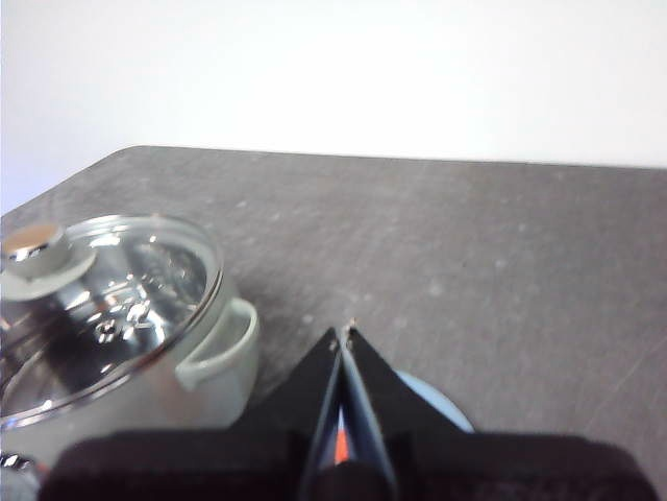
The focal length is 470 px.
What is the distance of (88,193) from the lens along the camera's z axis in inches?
33.87

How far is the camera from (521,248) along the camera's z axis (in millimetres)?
561

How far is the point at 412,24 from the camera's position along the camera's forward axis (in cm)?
69.4

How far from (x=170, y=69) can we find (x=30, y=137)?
1.635ft

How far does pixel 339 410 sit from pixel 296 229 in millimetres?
559

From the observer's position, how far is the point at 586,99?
661 millimetres

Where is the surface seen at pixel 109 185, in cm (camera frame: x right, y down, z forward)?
(-43.2, -11.9, 88.0)

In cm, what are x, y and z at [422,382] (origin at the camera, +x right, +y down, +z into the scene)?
(7.2, 12.0, 42.2)

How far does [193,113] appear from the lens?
3.068 feet

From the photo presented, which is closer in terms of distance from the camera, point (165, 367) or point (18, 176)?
point (165, 367)

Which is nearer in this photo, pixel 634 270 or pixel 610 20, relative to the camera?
pixel 634 270

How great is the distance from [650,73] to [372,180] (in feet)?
1.31

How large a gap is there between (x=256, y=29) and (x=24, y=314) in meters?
0.58

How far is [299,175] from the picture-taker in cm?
80.8

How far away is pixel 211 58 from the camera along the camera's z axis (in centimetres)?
85.2

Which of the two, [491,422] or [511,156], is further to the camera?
[511,156]

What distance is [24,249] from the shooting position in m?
0.32
